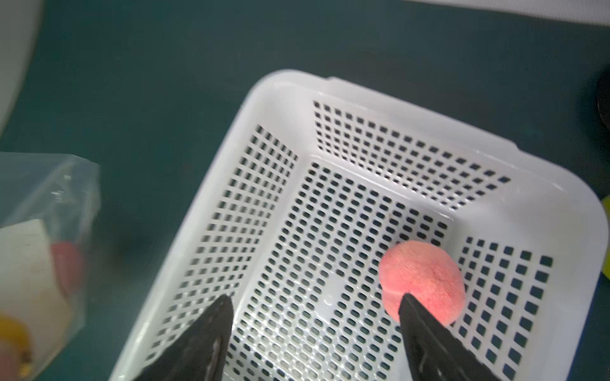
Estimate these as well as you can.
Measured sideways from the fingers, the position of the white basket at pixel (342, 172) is 3.9 centimeters right.
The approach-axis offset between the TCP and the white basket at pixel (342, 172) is 18.7 centimeters.
